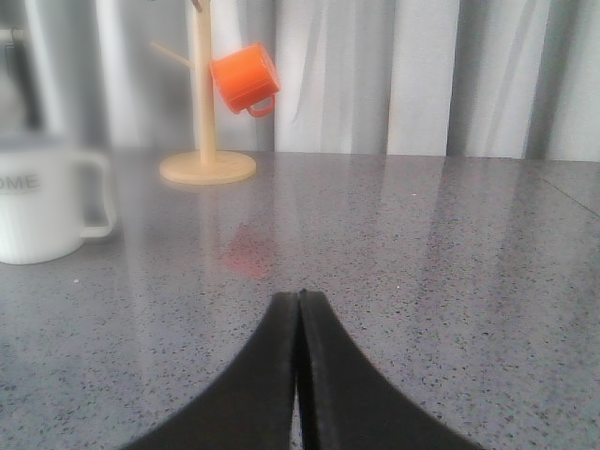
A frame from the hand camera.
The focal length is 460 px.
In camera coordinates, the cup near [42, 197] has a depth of 37.8 cm.
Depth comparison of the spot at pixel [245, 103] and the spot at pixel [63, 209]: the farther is the spot at pixel [245, 103].
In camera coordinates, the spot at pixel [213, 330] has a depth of 31.6 cm.
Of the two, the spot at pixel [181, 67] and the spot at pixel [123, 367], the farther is the spot at pixel [181, 67].
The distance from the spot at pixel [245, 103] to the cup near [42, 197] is 28.7 cm.
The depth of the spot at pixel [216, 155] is 65.0 cm.
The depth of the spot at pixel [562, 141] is 74.6 cm.
